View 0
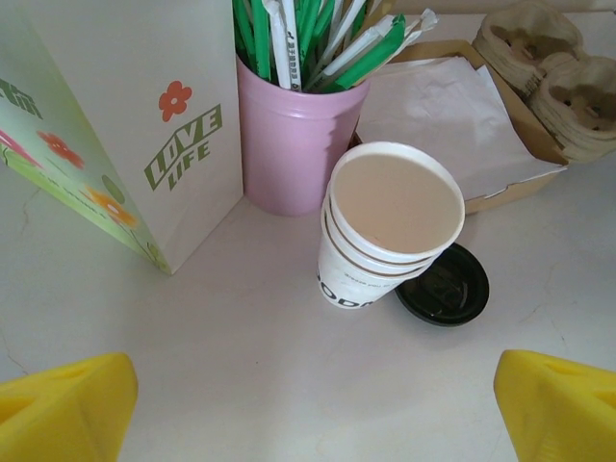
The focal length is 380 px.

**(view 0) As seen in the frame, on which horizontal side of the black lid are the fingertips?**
Left.

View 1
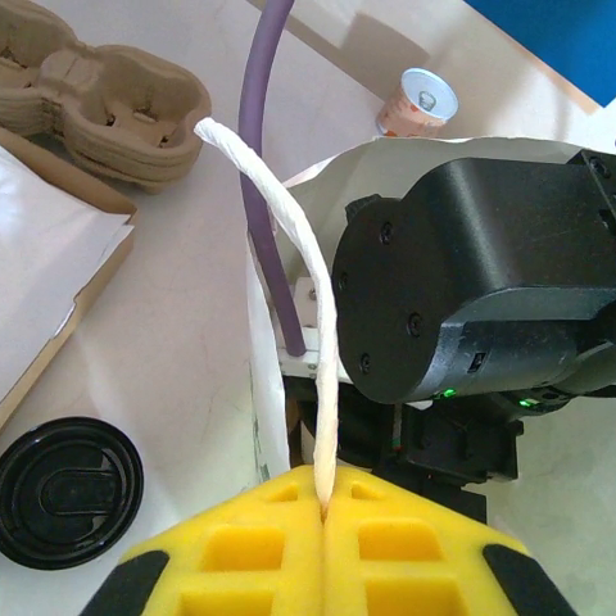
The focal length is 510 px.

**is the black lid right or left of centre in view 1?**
Left.

